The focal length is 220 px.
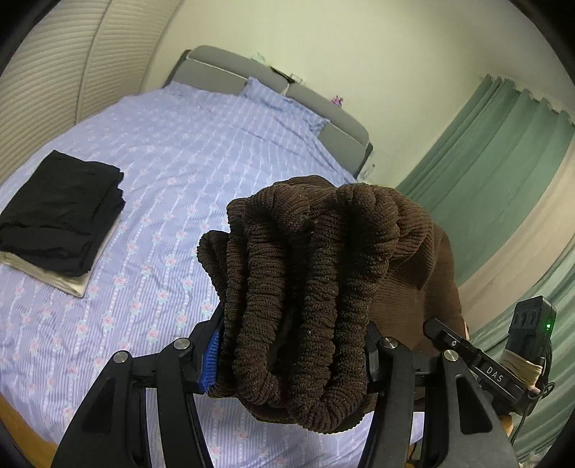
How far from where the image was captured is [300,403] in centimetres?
6.7

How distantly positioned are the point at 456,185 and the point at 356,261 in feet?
6.872

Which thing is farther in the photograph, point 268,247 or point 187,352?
point 268,247

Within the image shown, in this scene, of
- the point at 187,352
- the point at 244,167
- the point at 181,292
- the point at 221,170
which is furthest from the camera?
the point at 244,167

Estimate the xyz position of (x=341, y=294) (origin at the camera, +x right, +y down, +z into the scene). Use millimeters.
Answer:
(22, 19, 81)

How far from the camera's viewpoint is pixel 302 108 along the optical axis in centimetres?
149.1

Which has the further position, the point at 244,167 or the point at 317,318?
the point at 244,167

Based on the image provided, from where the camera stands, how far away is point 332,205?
8.4 centimetres

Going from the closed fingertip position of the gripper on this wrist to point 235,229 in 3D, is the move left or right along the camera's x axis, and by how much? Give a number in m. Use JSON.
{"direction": "left", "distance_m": 0.023}

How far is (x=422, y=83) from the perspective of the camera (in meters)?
1.420

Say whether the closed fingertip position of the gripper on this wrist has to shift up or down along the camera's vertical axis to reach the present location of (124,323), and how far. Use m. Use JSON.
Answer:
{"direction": "down", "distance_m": 0.110}

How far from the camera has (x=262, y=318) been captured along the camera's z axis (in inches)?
3.25

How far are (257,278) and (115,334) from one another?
1.270ft

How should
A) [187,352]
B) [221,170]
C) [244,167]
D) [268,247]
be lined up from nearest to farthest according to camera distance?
[187,352], [268,247], [221,170], [244,167]

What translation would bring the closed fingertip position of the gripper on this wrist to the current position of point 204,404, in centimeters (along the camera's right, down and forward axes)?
(-14.4, 25.2, 17.2)

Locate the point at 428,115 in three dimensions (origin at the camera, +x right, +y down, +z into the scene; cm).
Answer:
(149.3, -134.3, 163.9)

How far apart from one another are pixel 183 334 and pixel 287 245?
1.247 ft

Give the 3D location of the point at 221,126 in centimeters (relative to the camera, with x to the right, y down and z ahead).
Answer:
(-33.0, -62.1, 100.6)

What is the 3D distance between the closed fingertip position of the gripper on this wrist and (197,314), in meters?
0.347

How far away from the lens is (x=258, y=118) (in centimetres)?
122.7

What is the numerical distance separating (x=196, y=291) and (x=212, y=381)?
0.403 meters

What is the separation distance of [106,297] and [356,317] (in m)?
0.447

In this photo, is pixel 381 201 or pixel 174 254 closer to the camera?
pixel 381 201

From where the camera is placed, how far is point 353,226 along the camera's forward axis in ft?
0.266

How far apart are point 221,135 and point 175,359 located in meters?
1.075

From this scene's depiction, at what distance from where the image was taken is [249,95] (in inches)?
52.77

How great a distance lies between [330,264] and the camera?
3.22 inches
